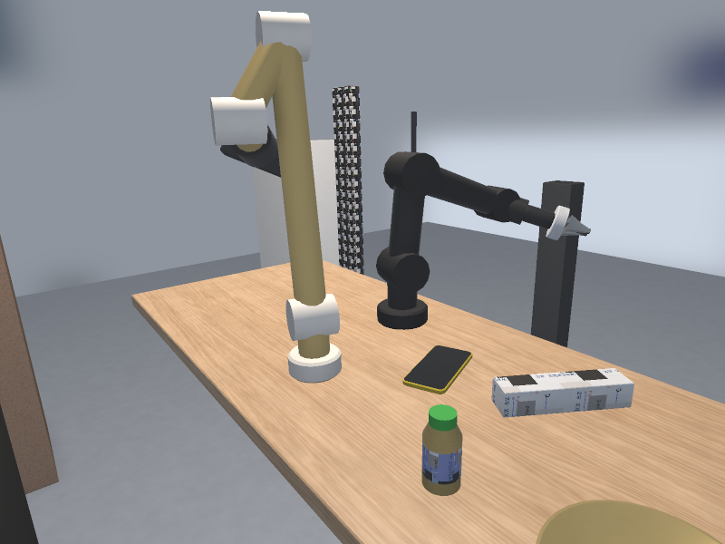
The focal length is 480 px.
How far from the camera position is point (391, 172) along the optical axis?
90.1 centimetres

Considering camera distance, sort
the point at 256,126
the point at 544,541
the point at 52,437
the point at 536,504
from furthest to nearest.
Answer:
1. the point at 52,437
2. the point at 256,126
3. the point at 536,504
4. the point at 544,541

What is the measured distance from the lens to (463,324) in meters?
0.961

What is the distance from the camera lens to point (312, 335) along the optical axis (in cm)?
74.3

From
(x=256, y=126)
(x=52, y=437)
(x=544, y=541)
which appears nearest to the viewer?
(x=544, y=541)

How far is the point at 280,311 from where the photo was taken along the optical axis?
1055mm

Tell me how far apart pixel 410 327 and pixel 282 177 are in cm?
39.5

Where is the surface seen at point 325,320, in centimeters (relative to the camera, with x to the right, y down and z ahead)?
(-5.7, 7.5, 73.5)

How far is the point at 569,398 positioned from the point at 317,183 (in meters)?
2.397

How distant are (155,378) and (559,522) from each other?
2647 millimetres

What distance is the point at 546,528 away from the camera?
0.439 metres

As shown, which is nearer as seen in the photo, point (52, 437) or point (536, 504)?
point (536, 504)

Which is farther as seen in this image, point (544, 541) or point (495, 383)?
point (495, 383)

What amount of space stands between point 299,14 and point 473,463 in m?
0.658

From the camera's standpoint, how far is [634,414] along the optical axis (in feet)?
2.123

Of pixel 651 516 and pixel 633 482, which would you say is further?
pixel 633 482

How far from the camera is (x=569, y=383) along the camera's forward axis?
2.157ft

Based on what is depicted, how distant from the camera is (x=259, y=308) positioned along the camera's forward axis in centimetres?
107.5

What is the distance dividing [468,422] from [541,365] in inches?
8.49

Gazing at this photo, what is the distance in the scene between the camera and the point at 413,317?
933 millimetres

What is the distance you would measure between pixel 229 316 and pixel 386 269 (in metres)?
0.363

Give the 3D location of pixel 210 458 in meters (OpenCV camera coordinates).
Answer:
(-0.642, 0.787, 2.018)

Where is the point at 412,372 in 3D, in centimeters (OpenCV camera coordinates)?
(8.0, 15.9, 75.9)
